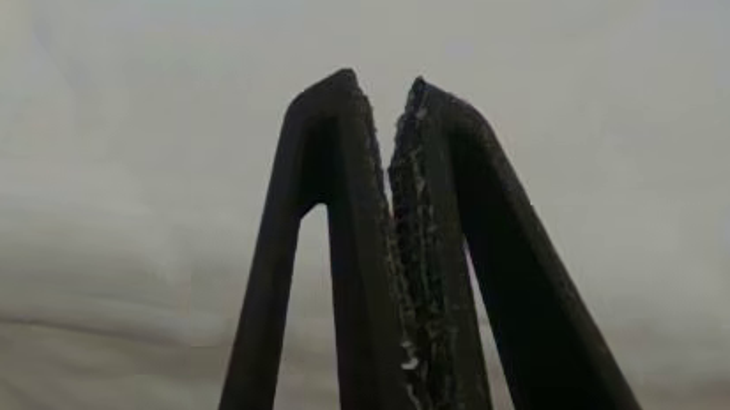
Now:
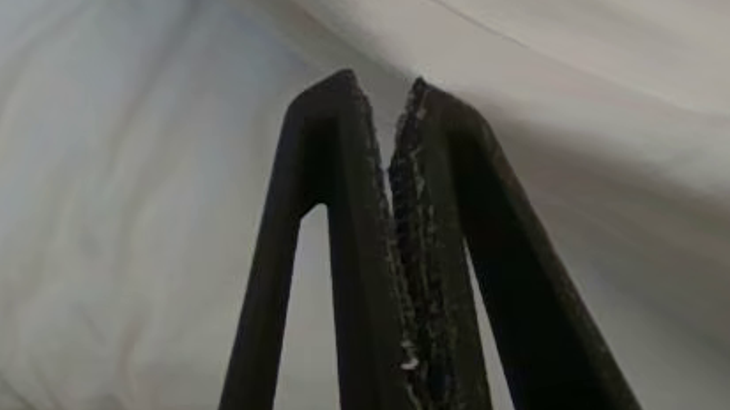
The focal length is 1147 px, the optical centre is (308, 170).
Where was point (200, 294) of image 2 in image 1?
out of view
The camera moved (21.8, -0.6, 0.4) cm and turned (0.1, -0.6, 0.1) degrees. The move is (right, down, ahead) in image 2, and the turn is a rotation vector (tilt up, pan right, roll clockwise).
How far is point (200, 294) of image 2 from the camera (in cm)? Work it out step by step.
Same point in image 1: out of view, so can't triangulate
Depth ~ 27.8 cm
